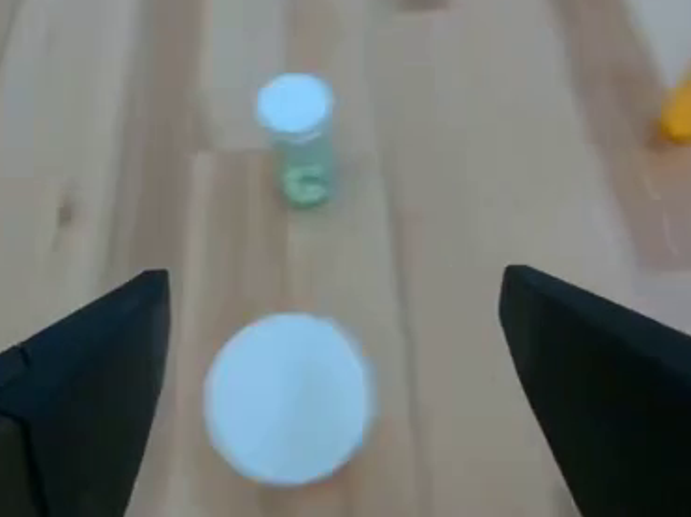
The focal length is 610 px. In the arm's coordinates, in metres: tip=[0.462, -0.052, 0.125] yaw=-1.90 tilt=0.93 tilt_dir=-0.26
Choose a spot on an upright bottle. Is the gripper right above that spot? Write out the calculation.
Upright bottle: pixel (288, 396)
Going straight down, the gripper lands at: (339, 392)
Error right in the image ~ -0.014 m
Error up in the image ~ 0.000 m
Image right, in the arm's axes = (cos(yaw), sin(yaw)) = (cos(-1.90), sin(-1.90)) = (-0.323, -0.946)
Image up, in the arm's axes = (-sin(yaw), cos(yaw)) = (0.946, -0.323)
Move = error right * image right + error up * image up = -0.014 * (-0.323, -0.946) + 0.000 * (0.946, -0.323) = (0.005, 0.013) m
Goal = tip + move = (0.462, -0.052) + (0.005, 0.013) = (0.467, -0.039) m
Distance to move = sqrt(0.005**2 + 0.013**2) = 0.014 m
Lined up (within 0.02 m)? 0.014 < 0.02, so yes
